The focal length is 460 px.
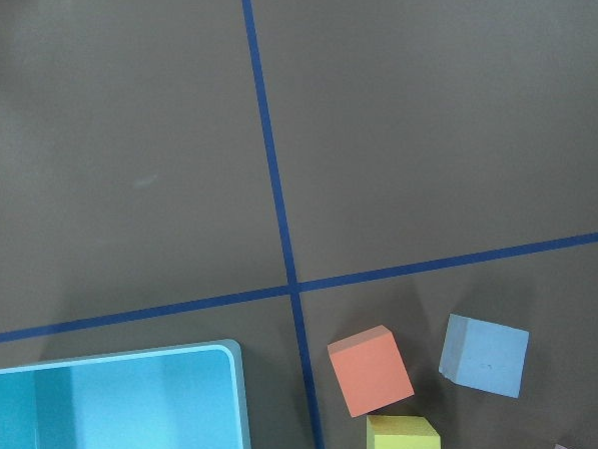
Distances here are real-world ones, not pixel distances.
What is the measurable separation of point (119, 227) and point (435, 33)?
0.41 meters

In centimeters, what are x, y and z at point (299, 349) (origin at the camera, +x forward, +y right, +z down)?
(49.2, 0.0, 13.2)

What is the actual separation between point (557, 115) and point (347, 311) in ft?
1.03

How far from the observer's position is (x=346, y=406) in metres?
0.49

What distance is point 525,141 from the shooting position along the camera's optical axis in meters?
0.51

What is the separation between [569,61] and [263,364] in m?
0.47

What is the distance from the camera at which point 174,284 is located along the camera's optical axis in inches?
19.71

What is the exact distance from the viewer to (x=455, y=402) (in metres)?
0.48

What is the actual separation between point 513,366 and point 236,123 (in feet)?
1.22

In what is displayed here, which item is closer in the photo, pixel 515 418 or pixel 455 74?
pixel 515 418

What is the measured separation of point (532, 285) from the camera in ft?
1.63

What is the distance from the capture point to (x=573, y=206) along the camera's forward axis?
19.81 inches

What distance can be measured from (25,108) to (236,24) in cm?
25.8

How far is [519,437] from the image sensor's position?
48.2cm

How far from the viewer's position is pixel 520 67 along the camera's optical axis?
0.52 metres

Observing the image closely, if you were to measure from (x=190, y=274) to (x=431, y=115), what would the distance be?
0.32 m

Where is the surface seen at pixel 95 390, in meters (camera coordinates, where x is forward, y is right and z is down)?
(0.489, -0.215, 0.175)

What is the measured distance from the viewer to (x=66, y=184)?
0.51 metres

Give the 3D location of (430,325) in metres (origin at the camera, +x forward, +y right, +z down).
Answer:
(0.493, 0.139, 0.106)
